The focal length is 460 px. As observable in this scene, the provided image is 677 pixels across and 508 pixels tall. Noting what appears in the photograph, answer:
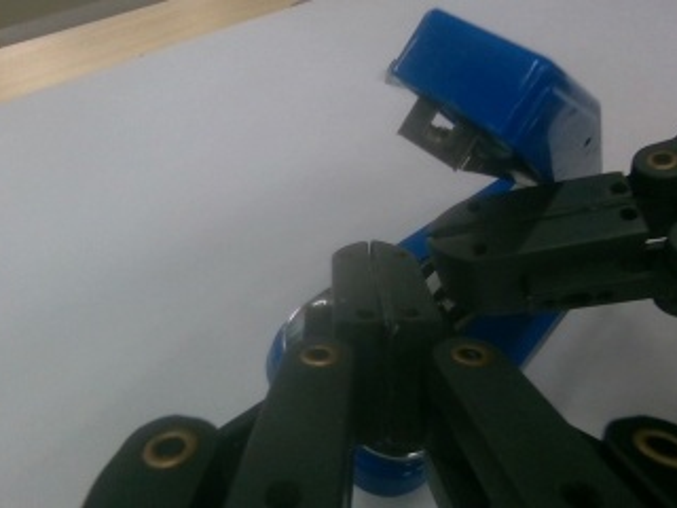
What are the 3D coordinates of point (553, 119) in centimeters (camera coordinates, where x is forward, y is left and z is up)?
(8.8, -4.1, 2.6)

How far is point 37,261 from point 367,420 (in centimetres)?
14.4

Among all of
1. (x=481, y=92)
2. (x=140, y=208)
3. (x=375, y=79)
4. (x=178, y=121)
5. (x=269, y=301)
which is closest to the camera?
(x=481, y=92)

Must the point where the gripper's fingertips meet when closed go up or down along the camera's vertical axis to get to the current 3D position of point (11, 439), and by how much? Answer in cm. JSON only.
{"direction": "down", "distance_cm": 4.3}

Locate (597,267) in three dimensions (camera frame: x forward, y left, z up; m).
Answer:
(0.088, -0.049, -0.003)

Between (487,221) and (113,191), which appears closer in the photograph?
(487,221)

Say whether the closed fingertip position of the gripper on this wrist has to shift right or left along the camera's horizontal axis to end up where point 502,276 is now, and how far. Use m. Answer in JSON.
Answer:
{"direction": "right", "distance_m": 0.026}

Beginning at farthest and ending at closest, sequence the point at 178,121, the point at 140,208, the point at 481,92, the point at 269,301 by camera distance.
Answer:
the point at 178,121 > the point at 140,208 > the point at 269,301 > the point at 481,92

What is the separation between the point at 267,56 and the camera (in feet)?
0.838

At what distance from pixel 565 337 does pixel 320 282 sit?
0.276 ft

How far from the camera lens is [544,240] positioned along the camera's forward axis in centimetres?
8.8

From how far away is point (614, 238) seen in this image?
0.272 feet

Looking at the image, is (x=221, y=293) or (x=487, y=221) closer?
(x=487, y=221)

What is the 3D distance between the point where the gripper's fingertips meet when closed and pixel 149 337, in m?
0.075

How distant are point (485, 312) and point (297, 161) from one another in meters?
0.125

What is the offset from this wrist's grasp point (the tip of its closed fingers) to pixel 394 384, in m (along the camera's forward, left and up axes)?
(-0.047, -0.002, -0.011)

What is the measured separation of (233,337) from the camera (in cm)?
14.5

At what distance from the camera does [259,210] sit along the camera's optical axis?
0.594 ft

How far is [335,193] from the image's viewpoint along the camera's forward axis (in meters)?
0.190

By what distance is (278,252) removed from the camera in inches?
6.62

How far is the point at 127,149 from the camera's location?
199 millimetres

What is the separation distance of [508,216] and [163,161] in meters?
0.152

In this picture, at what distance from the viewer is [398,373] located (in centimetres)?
6.6

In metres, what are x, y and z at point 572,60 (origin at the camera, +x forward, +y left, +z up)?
(0.275, -0.138, 0.115)

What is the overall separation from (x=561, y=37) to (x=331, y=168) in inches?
7.82

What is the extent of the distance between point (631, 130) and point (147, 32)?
30.2 centimetres
